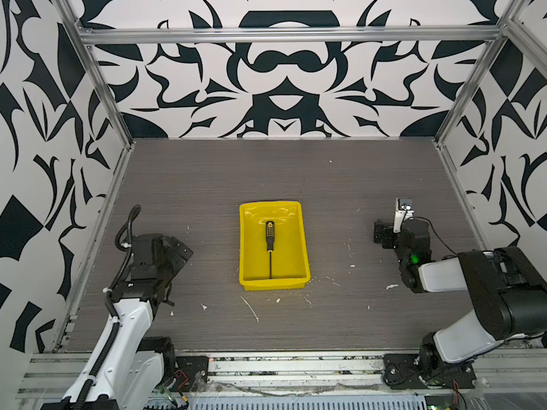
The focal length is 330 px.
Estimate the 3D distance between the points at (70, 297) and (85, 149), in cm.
42.9
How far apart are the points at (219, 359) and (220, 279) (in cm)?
19.2
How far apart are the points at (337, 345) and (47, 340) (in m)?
0.73
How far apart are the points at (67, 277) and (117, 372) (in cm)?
57.0
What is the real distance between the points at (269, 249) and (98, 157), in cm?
64.8
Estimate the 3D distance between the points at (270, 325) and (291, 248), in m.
0.21
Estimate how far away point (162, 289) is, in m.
0.65
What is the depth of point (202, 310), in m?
0.85
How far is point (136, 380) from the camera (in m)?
0.56
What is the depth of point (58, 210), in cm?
89.6
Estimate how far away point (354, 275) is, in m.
0.92
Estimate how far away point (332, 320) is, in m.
0.83
